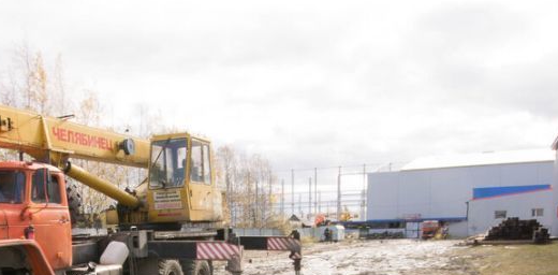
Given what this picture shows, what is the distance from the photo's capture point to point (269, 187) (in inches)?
2425

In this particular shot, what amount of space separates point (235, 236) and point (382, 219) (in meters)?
57.1

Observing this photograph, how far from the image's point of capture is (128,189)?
10.3m

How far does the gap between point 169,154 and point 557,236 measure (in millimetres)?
36137

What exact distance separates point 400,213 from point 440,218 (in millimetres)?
4238

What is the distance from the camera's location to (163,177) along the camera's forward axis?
32.0 ft

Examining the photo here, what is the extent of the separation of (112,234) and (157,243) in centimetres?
77

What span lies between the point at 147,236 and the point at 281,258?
642 inches

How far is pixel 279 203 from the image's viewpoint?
7584 centimetres

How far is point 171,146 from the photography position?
9.78m

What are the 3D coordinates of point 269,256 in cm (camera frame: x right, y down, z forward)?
(-62, 581, 2666)

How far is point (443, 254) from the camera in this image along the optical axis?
24728mm

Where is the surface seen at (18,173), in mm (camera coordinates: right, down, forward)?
(-3311, 440, 6420)

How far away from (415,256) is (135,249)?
57.4ft

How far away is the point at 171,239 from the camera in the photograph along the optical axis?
9.10 meters

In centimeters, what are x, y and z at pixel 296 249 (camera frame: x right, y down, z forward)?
(25, 215, 1052)

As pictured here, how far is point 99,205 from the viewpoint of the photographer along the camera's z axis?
1480 centimetres

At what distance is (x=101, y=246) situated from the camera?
26.0 feet
